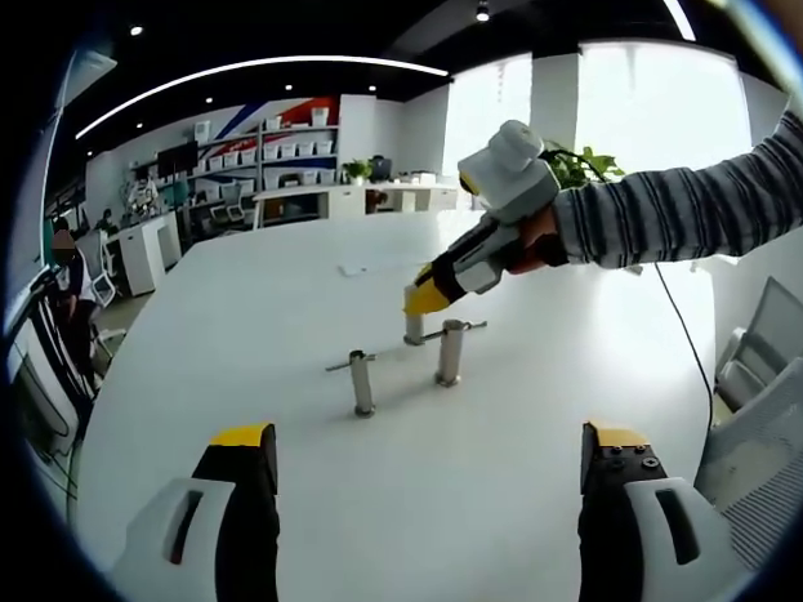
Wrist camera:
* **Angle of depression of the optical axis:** 27 deg
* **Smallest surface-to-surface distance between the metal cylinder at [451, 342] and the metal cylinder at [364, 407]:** 68mm
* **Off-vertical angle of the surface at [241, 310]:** 90 deg
